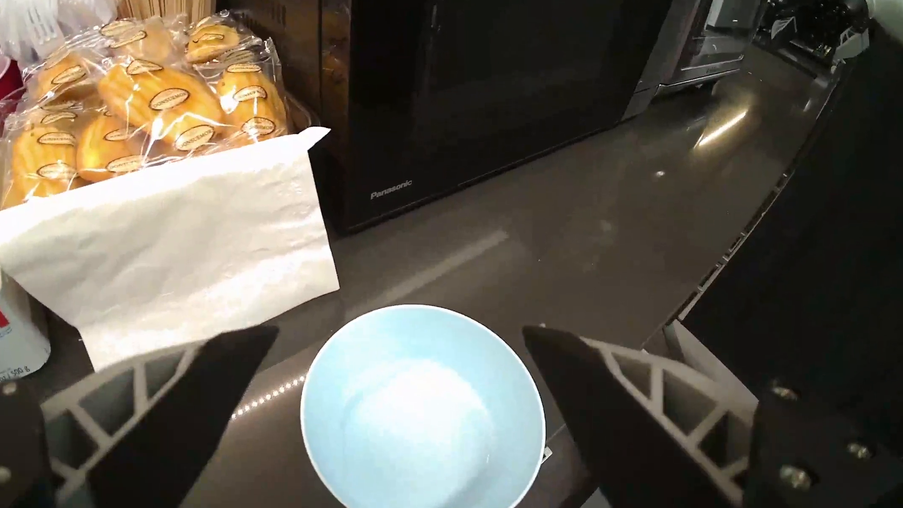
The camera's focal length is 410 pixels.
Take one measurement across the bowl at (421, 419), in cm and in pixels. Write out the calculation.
Actual span ≈ 12.0 cm
Edges: (304, 382), (542, 461)
Apparent span = √((542 - 304)² + (461 - 382)²) = 251 px
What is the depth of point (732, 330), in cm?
110.5
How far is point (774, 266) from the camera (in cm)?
97.4
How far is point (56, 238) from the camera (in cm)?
17.2
